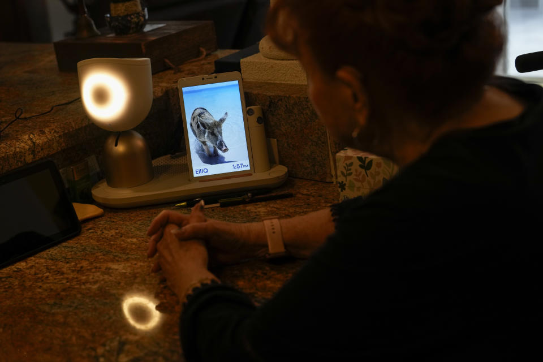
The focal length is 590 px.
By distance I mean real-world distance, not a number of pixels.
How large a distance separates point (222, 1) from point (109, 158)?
2421 millimetres

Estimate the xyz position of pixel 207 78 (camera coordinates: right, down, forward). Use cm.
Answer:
(-16, -25, 147)

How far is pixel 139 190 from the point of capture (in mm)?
1432

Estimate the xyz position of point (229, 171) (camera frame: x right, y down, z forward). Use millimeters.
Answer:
(-102, -23, 1464)

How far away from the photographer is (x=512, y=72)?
173 inches

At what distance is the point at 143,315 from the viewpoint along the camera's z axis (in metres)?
1.00

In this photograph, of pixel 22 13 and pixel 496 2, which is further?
pixel 22 13

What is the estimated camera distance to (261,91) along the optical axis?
1.54 m

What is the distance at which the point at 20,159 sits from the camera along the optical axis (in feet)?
4.42

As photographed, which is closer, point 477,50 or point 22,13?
point 477,50

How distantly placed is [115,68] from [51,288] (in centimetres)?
52

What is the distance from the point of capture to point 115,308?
1024 millimetres

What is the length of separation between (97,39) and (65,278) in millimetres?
1043

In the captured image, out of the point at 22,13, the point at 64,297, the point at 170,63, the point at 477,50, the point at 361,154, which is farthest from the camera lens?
the point at 22,13

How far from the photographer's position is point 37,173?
1.25 metres

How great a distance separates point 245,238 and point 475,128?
560mm

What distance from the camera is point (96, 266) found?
1.17 metres

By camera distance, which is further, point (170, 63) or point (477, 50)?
point (170, 63)

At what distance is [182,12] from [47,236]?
7.81 feet

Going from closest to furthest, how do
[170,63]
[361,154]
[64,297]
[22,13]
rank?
[64,297] → [361,154] → [170,63] → [22,13]

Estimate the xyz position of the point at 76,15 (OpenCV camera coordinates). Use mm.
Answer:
(-1491, -1262, 4539)

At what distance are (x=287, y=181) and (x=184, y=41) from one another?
74 centimetres

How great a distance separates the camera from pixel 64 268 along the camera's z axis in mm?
1177
